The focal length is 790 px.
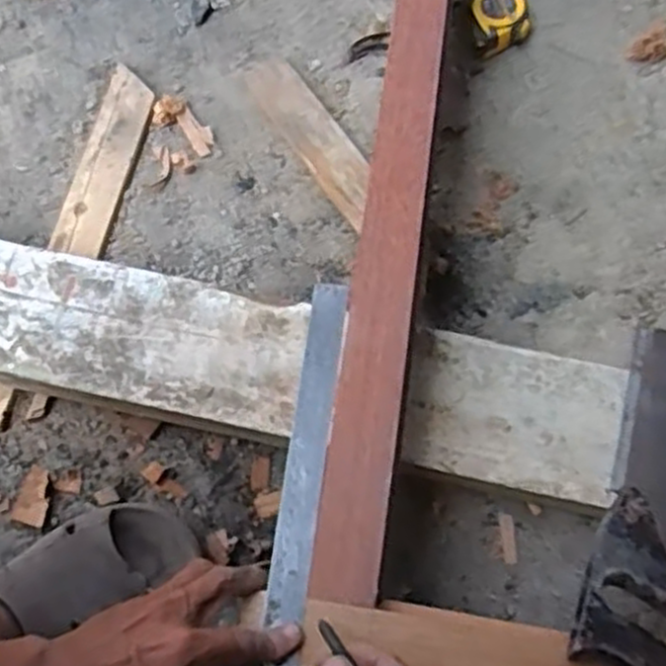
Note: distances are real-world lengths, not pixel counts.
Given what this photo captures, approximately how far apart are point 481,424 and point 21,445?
0.426 meters

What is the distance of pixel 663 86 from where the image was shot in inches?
34.26

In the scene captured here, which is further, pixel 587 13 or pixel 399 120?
pixel 587 13

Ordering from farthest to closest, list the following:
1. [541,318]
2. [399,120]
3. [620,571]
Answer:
[541,318] > [399,120] > [620,571]

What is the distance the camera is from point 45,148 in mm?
835

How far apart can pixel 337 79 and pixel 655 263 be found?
0.380 metres

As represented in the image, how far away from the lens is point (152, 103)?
83.8cm

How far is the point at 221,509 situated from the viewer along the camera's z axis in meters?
0.718

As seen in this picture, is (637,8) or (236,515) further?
(637,8)

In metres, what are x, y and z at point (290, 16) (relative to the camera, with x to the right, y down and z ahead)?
(-0.050, -0.361, 0.898)

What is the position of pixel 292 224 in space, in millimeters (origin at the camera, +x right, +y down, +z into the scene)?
(-42, -111, 809)

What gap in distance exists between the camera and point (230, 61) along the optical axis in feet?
2.859

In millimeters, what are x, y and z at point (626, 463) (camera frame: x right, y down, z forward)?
(224, 100, 622)

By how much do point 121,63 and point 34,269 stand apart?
28.2cm

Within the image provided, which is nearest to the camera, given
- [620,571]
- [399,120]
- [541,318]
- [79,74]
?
[620,571]

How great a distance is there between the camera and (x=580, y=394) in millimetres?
692

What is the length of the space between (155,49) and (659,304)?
60.1 cm

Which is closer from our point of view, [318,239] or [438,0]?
[438,0]

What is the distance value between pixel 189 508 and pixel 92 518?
0.285ft

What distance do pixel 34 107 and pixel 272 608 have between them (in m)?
0.616

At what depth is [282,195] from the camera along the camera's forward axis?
32.20 inches

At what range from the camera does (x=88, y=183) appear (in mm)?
803

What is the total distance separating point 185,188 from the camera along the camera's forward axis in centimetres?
81.7
